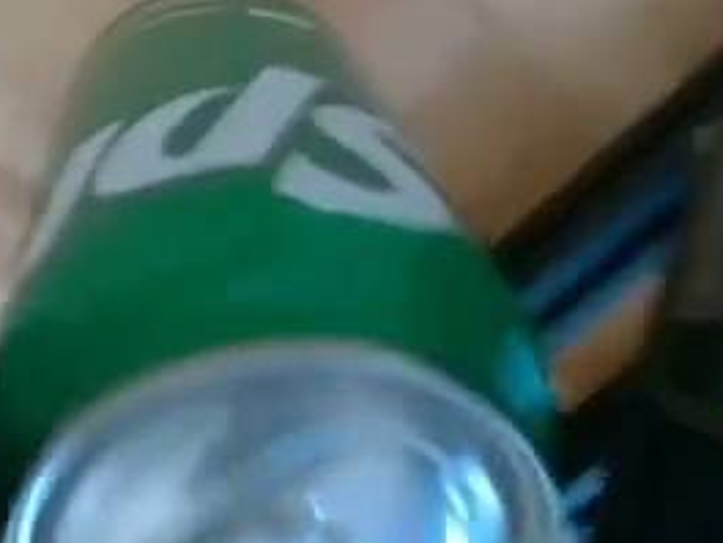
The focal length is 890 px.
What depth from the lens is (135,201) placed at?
0.312 feet

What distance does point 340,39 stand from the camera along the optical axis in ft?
0.594

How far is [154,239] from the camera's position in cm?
8.9

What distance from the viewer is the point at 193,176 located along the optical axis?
9.6 centimetres

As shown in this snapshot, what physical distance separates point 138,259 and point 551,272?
0.134 metres

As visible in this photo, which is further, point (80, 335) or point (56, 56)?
point (56, 56)

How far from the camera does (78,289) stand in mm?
87

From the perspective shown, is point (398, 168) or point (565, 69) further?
point (565, 69)

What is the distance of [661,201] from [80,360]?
149 mm

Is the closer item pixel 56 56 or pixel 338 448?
pixel 338 448

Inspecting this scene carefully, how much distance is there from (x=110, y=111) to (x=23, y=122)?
0.246ft

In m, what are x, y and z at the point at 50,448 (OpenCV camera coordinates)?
(-0.029, 0.016, 0.080)

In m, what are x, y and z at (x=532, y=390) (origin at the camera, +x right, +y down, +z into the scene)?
(0.017, 0.012, 0.098)

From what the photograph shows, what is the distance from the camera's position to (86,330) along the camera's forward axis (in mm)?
84

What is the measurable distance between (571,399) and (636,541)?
112mm

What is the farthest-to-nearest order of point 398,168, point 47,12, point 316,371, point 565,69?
point 565,69 > point 47,12 > point 398,168 > point 316,371

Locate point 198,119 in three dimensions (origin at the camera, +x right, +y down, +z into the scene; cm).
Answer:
(-2.0, -1.9, 10.8)

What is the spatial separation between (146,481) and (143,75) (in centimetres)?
6.8

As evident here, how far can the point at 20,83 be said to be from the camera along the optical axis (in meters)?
0.183

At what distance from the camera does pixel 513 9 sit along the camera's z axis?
0.634ft

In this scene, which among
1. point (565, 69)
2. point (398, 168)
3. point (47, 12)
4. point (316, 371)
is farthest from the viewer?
point (565, 69)

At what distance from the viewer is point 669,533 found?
107 mm

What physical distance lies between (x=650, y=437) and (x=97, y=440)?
6.5cm
